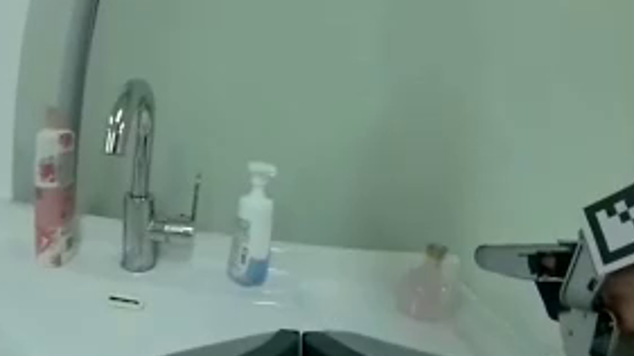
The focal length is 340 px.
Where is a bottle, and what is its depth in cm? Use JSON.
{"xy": [249, 255], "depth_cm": 43.8}
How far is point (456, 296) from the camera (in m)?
0.50
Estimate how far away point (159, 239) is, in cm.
44.8
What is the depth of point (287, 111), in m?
0.65
